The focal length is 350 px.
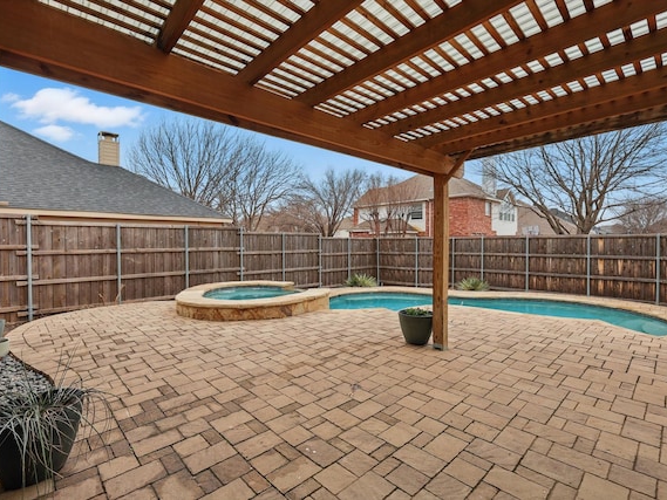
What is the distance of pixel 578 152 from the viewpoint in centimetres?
1290

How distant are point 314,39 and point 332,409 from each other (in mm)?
2631

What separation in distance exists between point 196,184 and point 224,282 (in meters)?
12.2

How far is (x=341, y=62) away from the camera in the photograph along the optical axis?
8.23ft

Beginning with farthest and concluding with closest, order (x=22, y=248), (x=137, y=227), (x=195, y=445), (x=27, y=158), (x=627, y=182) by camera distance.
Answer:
(x=627, y=182)
(x=27, y=158)
(x=137, y=227)
(x=22, y=248)
(x=195, y=445)

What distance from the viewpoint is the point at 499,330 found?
17.3 ft

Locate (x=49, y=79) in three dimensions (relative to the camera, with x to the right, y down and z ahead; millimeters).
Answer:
(-1532, -925, 1895)

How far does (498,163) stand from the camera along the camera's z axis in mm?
14586

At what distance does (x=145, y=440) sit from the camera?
2350 mm

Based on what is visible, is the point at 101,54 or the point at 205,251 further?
the point at 205,251

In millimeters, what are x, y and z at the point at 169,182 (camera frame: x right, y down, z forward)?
(-8917, -3700, 19099)

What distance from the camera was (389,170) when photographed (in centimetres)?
1829

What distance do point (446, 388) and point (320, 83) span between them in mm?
2812

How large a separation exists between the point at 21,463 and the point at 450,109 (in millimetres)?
3871

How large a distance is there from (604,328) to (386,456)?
16.6 feet

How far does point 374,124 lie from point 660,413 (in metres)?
3.41

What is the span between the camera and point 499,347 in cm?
445

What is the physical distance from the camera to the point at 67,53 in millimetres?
1725

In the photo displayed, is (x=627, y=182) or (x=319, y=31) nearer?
(x=319, y=31)

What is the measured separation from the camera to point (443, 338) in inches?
169

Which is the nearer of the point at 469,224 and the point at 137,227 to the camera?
the point at 137,227

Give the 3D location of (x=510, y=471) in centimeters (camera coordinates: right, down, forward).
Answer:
(103, 129, 205)

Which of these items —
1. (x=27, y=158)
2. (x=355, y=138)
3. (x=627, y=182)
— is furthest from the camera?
(x=627, y=182)
